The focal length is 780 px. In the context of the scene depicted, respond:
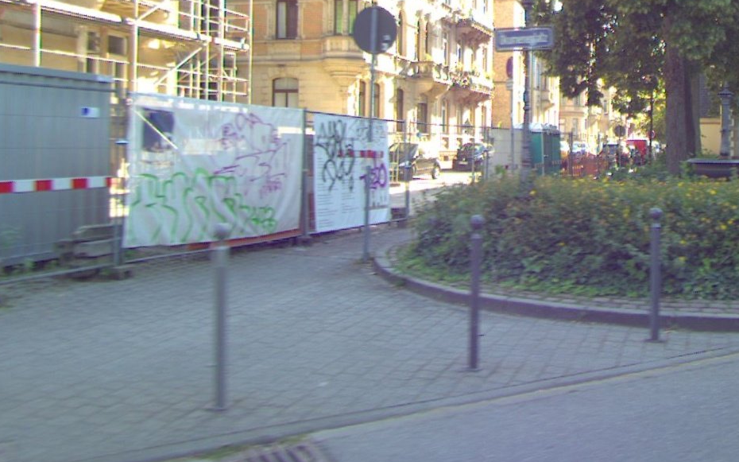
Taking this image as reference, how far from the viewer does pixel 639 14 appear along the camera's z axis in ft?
46.2

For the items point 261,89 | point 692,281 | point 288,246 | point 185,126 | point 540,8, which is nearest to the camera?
point 692,281

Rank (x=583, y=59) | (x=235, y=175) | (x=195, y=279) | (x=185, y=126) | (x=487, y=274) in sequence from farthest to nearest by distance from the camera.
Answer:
1. (x=583, y=59)
2. (x=235, y=175)
3. (x=185, y=126)
4. (x=195, y=279)
5. (x=487, y=274)

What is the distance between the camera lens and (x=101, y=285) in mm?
8670

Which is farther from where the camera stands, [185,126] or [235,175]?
[235,175]

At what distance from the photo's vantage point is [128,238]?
921 centimetres

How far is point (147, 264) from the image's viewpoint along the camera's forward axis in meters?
9.96

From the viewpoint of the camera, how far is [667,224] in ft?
25.2

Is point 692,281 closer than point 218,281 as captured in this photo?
Yes

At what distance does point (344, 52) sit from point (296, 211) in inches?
916

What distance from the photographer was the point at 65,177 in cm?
856

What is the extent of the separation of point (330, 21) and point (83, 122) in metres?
25.9

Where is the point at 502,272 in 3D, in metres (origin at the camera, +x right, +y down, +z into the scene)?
(1.38, 0.42, 8.03)

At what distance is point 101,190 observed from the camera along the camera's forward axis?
1044cm

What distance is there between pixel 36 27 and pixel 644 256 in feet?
58.7

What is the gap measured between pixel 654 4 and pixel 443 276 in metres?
9.00

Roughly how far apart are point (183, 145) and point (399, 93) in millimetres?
33927

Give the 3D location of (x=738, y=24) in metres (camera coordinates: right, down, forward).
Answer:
(10.25, -5.46, 20.15)

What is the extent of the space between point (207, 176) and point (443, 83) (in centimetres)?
3711

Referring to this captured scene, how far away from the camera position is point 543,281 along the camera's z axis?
759 cm

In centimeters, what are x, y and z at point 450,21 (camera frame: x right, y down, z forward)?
(512, -1285, 4895)

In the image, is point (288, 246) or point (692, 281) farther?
point (288, 246)

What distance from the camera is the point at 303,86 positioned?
36.2 meters
